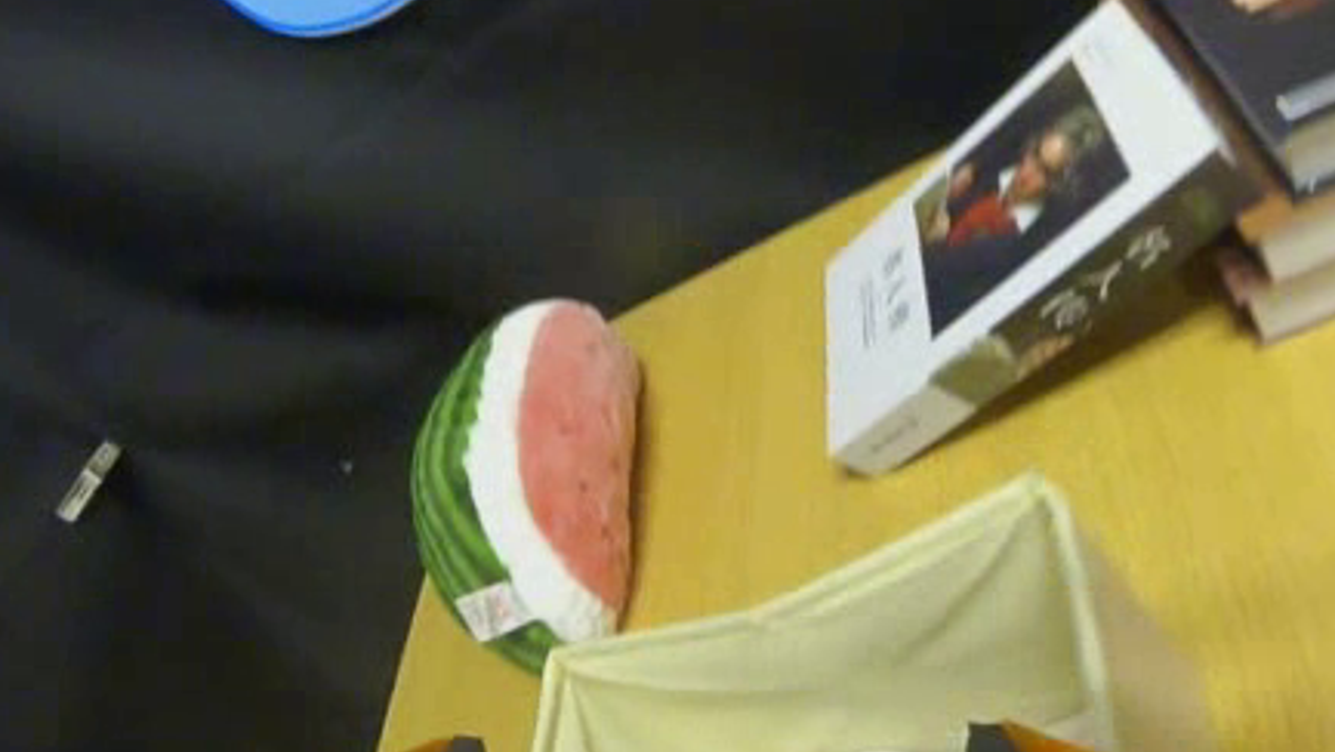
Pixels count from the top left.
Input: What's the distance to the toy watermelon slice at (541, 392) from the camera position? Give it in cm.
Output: Approximately 60.6 centimeters.
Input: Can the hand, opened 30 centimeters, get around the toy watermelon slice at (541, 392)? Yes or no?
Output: yes
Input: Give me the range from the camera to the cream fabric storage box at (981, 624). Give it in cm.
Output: 28.6 centimeters from the camera.
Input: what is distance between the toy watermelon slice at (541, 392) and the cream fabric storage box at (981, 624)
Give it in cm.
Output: I get 37.9 centimeters.
